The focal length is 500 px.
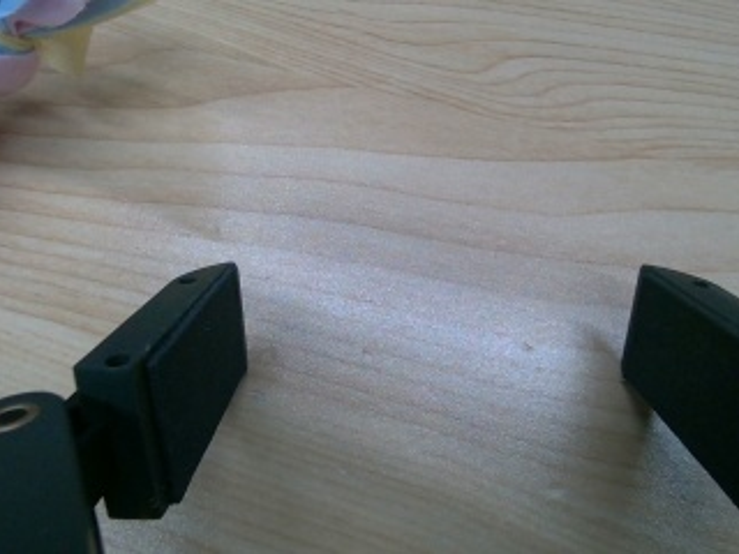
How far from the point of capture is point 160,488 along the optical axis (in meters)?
0.065

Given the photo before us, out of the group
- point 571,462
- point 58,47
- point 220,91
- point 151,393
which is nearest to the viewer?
point 151,393

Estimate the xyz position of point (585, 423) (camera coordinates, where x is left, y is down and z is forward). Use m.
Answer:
(-0.042, 0.028, 0.095)

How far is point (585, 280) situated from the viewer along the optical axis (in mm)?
109

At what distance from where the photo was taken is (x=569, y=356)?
0.332 feet

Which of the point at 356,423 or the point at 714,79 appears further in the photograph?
the point at 714,79

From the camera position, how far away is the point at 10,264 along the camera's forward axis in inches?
4.63

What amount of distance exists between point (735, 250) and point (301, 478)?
10.7 cm

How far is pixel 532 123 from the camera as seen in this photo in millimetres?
130

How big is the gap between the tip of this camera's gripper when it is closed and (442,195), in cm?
2.8

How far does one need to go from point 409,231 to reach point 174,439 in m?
0.069

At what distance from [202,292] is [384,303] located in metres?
0.042

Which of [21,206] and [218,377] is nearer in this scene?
[218,377]

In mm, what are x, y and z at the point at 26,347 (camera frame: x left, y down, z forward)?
(72, 15, 108)

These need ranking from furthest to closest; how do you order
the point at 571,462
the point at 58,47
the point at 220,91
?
the point at 220,91 → the point at 58,47 → the point at 571,462

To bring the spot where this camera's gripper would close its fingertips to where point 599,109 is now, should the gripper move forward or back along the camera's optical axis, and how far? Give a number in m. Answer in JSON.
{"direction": "forward", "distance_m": 0.020}

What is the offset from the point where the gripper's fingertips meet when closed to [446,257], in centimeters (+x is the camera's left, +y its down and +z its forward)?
(-0.3, -1.1, 0.1)

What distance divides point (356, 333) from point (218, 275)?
0.110 feet

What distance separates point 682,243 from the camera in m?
0.112

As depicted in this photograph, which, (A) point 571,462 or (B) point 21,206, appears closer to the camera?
(A) point 571,462

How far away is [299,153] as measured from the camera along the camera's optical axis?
0.422 ft

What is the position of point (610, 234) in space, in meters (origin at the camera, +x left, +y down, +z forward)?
(-0.056, -0.010, 0.114)

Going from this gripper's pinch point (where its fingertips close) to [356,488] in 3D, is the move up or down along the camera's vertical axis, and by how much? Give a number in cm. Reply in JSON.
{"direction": "down", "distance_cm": 3.2}

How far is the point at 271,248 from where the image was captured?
116mm

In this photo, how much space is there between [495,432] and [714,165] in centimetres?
9.0

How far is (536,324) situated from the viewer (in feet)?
0.343

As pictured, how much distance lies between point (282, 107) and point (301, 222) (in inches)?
1.50
